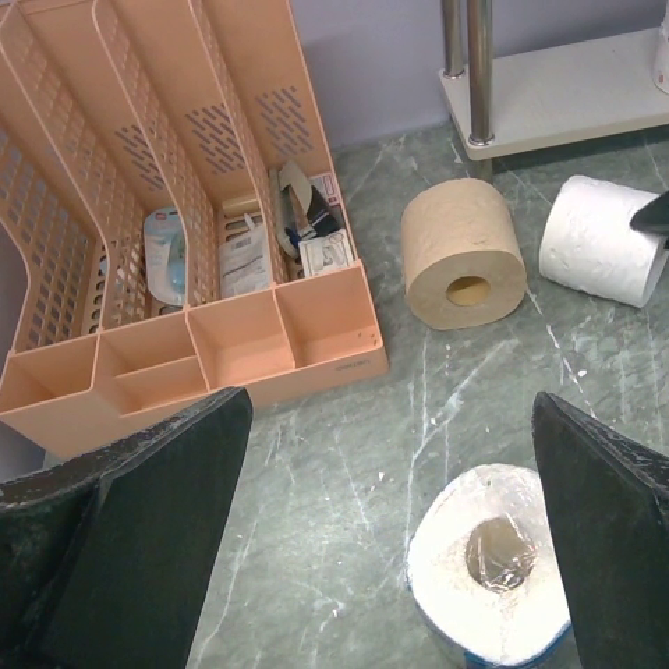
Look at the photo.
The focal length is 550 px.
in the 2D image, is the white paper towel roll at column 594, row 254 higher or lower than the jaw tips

higher

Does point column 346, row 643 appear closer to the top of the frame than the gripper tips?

no

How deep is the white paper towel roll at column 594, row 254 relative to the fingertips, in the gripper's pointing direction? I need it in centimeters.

30.0 cm

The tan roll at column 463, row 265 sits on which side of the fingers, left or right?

right

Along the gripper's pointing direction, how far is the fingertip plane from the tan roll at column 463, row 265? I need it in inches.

11.0 in

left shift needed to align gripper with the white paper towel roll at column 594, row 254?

no

